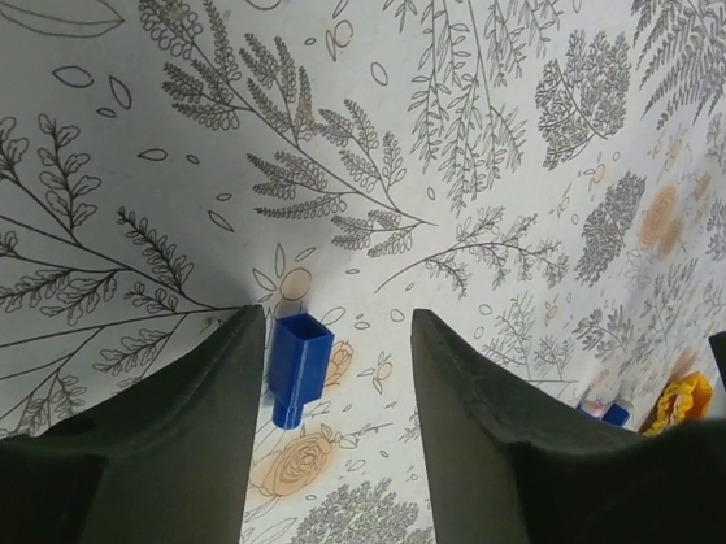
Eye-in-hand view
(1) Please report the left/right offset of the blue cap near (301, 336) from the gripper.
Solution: 1.0 cm to the left.
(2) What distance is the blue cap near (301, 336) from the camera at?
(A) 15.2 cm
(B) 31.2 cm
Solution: A
